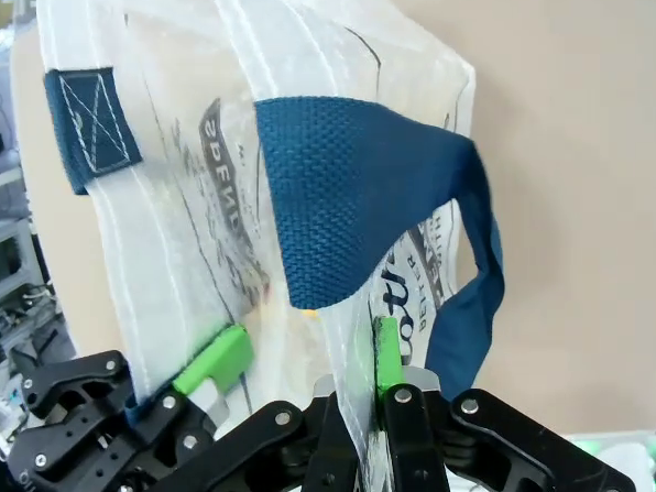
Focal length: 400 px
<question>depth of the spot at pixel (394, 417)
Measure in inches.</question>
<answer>approx. 3.8 in</answer>
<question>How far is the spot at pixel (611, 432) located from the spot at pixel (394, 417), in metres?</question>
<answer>approx. 0.486 m</answer>
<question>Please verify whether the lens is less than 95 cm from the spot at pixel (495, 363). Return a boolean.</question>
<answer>true</answer>
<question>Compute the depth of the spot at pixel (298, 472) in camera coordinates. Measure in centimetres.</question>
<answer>approx. 9.6 cm</answer>
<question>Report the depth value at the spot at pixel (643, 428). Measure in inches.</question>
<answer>approx. 14.3 in</answer>
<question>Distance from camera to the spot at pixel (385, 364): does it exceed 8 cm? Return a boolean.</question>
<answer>true</answer>
